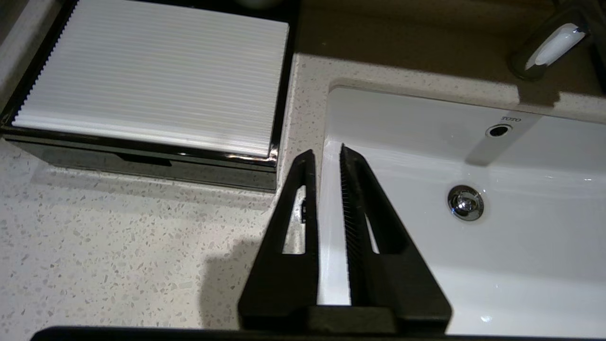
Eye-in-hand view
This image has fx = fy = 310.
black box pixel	(142, 163)
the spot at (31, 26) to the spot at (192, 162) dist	0.234 meters
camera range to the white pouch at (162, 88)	White pouch not found
